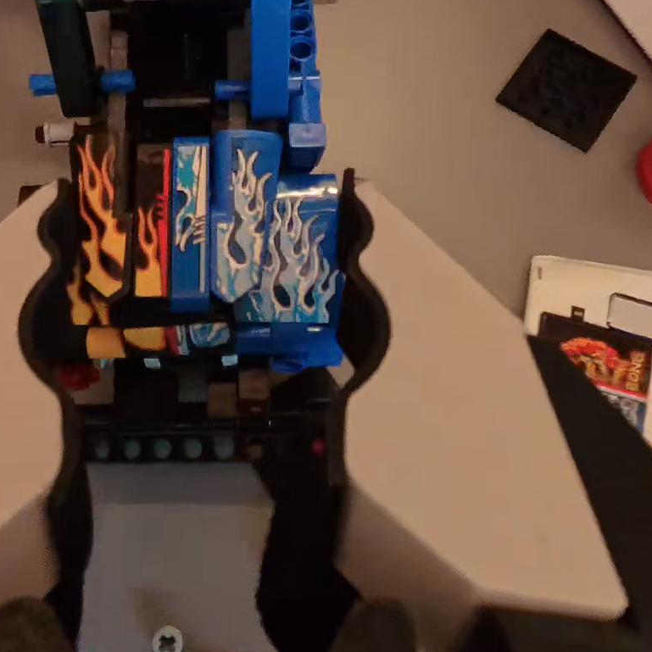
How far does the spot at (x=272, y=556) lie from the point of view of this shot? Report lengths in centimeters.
19 cm
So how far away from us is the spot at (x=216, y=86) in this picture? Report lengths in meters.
0.14 m
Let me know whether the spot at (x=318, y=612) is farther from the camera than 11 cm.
Yep
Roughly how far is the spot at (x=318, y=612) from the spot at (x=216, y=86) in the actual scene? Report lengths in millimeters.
135 mm
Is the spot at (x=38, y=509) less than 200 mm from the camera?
Yep
